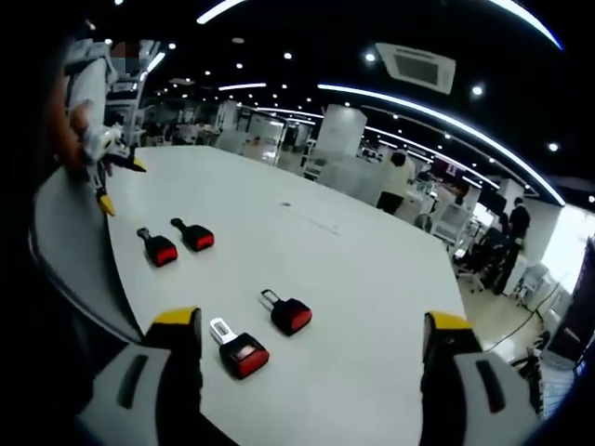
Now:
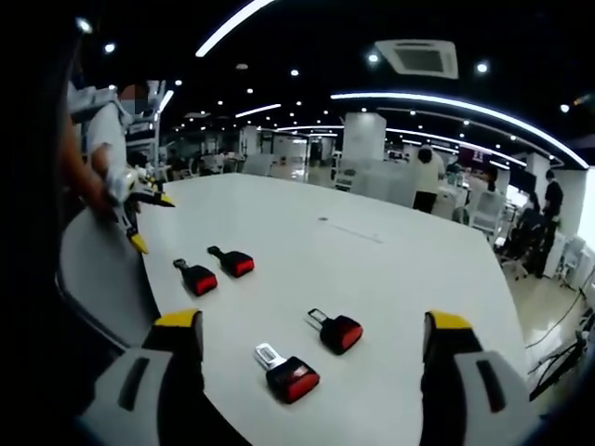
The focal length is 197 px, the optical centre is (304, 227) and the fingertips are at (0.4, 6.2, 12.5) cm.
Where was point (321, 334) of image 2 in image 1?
[272, 314]
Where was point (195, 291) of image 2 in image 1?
[156, 261]
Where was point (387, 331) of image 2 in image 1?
[335, 318]
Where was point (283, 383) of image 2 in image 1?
[235, 358]
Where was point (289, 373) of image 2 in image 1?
[241, 349]
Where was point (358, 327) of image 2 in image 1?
[308, 311]
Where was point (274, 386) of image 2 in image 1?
[227, 360]
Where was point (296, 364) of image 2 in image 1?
[247, 340]
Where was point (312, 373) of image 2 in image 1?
[263, 351]
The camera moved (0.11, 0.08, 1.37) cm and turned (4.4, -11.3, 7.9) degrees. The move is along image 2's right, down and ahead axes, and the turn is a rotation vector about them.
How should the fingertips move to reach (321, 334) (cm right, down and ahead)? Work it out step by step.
Same point in image 1: (272, 314)
Lens distortion: too large to triangulate
Depth by eye ≈ 25.4 cm
Right of the camera ≈ 2.4 cm
Down from the camera ≈ 15.4 cm
Offset = (right, down, depth) - fingertips = (2.4, 15.4, 25.4) - (0.4, 6.2, 12.5) = (2.0, 9.2, 12.9) cm
Is that point where the fingertips would close? no
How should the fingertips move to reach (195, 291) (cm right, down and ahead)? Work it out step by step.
Same point in image 1: (156, 261)
Lens distortion: too large to triangulate
Depth by eye ≈ 30.0 cm
Right of the camera ≈ -19.5 cm
Down from the camera ≈ 11.4 cm
Offset = (right, down, depth) - fingertips = (-19.5, 11.4, 30.0) - (0.4, 6.2, 12.5) = (-19.9, 5.2, 17.5) cm
Is that point where the fingertips would close? no
